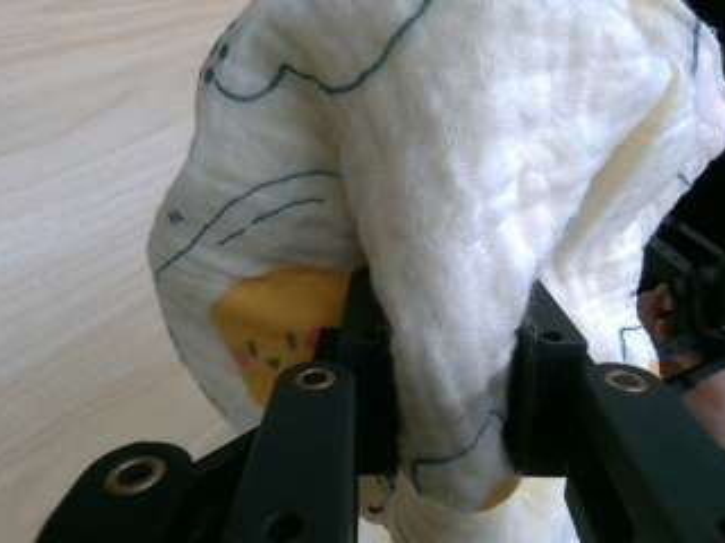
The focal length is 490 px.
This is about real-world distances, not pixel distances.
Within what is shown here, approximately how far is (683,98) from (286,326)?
3.37 inches

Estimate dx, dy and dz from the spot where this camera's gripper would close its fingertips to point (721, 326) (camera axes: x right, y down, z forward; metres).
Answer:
(0.208, 0.027, 0.179)

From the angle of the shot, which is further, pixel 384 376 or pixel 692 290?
pixel 692 290

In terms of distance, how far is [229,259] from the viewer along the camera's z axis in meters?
0.099

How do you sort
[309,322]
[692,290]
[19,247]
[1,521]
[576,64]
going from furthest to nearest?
[692,290], [19,247], [1,521], [309,322], [576,64]

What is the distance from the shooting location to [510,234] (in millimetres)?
75

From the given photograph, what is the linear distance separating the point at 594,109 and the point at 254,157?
0.059m

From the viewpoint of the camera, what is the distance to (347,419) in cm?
6.3

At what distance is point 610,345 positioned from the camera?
3.84 inches

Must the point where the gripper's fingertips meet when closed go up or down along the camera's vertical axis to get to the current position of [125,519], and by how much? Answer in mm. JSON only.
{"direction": "down", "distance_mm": 18}

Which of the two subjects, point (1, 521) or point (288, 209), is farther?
point (1, 521)

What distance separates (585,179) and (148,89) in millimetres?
236

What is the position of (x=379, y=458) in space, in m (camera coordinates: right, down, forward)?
(0.003, 0.032, 0.083)

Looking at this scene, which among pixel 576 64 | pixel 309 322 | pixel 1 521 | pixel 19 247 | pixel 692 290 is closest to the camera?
pixel 576 64

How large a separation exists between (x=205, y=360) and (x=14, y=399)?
10.9 cm

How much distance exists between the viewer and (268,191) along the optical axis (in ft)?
0.305

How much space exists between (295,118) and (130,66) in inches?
8.11

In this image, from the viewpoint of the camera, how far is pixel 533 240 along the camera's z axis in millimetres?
78

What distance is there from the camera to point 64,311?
0.199m

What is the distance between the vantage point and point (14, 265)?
195 mm

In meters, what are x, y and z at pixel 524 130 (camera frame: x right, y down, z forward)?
(0.025, -0.022, 0.074)

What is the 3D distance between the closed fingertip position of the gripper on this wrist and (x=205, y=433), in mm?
143

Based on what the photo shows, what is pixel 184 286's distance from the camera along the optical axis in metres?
0.106

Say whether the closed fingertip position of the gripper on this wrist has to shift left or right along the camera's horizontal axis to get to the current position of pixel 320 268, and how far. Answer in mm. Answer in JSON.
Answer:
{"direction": "left", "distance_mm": 26}

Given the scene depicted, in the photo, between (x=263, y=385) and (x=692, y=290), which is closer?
(x=263, y=385)

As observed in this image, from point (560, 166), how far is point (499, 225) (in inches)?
0.58

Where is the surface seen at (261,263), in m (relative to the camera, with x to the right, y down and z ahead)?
(-0.020, -0.002, 0.099)
